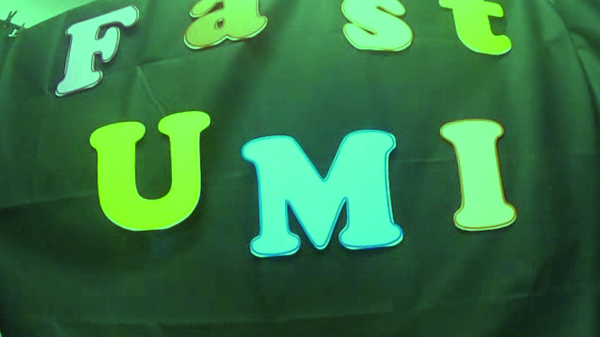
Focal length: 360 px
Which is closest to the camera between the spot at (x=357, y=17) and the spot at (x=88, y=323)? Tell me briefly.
The spot at (x=88, y=323) is nearer the lens.

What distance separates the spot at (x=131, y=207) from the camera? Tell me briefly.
Around 0.807 m.

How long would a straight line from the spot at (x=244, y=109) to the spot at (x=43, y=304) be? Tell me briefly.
Somewhere around 0.822 m.

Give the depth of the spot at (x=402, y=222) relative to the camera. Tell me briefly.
0.778 m from the camera.

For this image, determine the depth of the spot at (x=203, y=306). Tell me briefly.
About 0.753 m from the camera.

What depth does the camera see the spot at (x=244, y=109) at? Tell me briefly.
About 0.863 m.

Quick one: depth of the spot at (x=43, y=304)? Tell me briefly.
Maybe 0.748 m.

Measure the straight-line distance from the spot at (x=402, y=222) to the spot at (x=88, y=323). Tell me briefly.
About 0.859 m apart.

